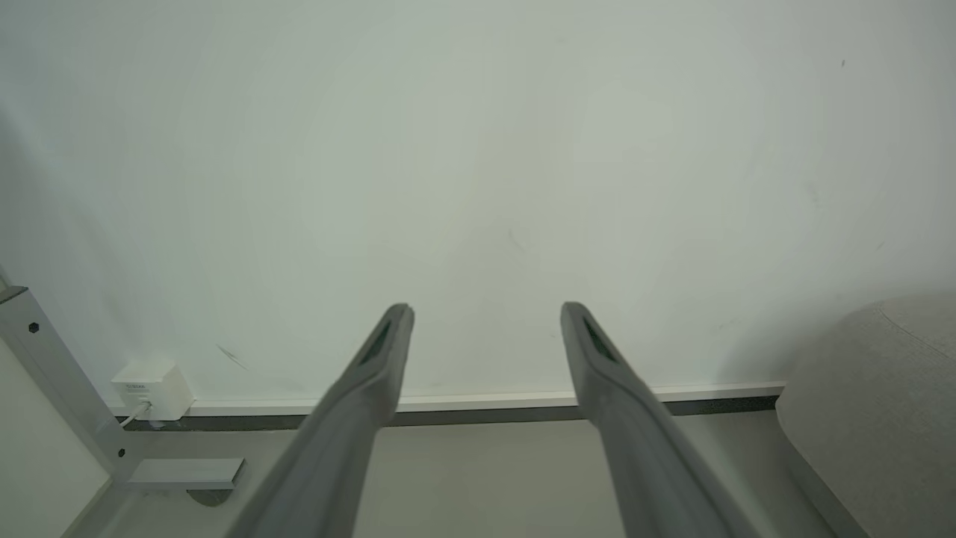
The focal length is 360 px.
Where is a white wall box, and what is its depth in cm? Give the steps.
Pixel: (149, 389)
Endpoints: (136, 360), (170, 420)
Apparent size = sqrt((170 - 136)**2 + (420 - 360)**2) = 69 px
True size ~ 11.4 cm
Depth = focal length * true size / apparent size = 360 * 11.4 / 69 = 59.5 cm
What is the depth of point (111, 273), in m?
0.515
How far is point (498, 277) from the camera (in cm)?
54.1
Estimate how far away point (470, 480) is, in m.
0.587
